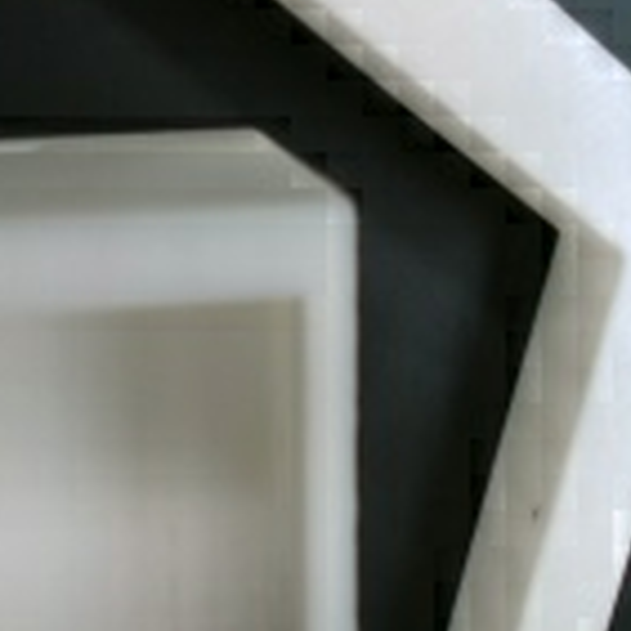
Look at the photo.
Let me know the depth of the spot at (396, 351). In inches, please. Answer in JSON.
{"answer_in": 7.4}
distance from camera to the spot at (606, 516)? In inches, please. Answer in JSON.
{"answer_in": 6.6}
What's the distance from my viewpoint to the spot at (100, 597)? In inches, please. Answer in JSON.
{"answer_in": 5.2}
From the spot at (100, 597), how far is the spot at (606, 516)? In inches, please. Answer in JSON.
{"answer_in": 4.5}
please estimate depth for the spot at (369, 521)
In inches, please. Answer in JSON.
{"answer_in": 7.5}
